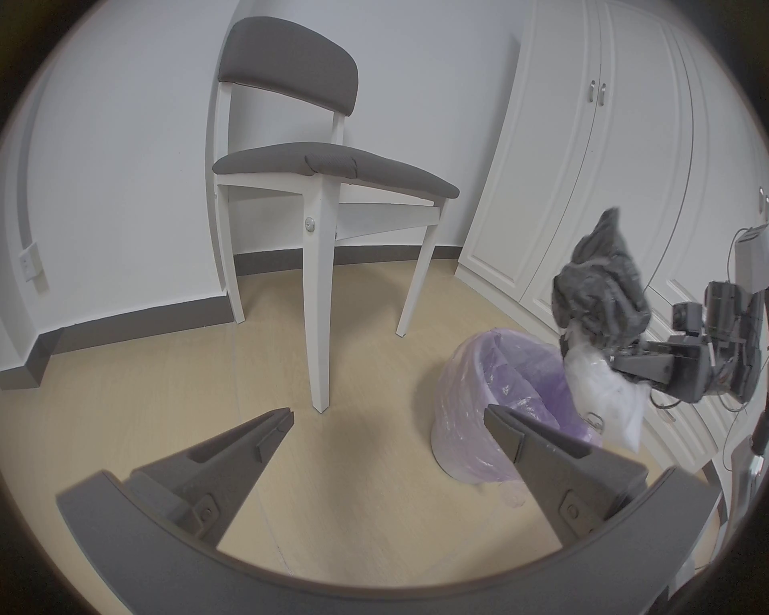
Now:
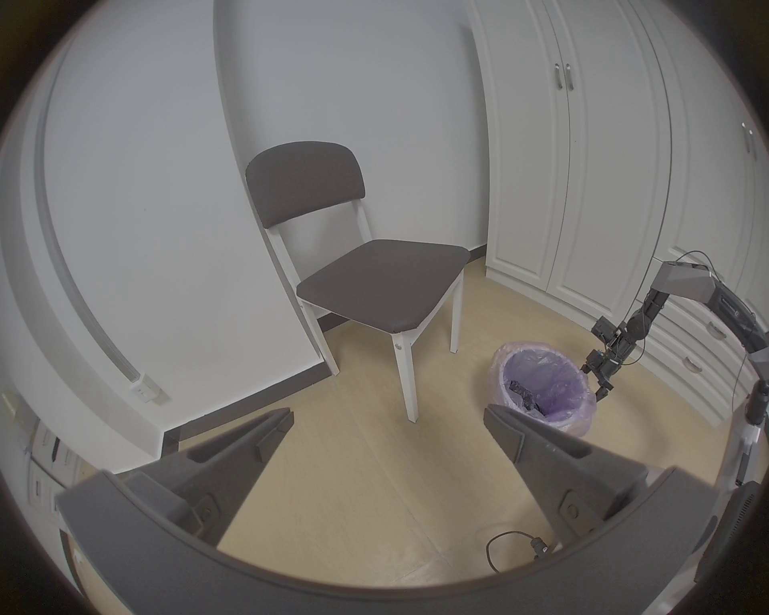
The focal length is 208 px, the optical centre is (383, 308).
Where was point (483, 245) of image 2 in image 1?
[460, 243]
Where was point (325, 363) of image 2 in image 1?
[227, 299]
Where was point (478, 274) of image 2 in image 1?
[445, 271]
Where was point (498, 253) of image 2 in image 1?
[475, 250]
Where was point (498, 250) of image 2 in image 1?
[477, 247]
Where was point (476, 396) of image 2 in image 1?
[419, 397]
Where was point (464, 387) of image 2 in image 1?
[404, 381]
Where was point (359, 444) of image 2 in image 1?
[230, 422]
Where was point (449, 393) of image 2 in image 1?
[382, 384]
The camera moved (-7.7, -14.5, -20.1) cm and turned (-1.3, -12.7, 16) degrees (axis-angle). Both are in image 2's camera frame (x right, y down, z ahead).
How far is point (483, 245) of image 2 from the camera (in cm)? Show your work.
In image 1: (460, 243)
Lens distortion: too large to triangulate
Depth ≈ 139.5 cm
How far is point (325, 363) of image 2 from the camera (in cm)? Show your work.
In image 1: (227, 299)
Lens distortion: too large to triangulate
Depth ≈ 76.7 cm
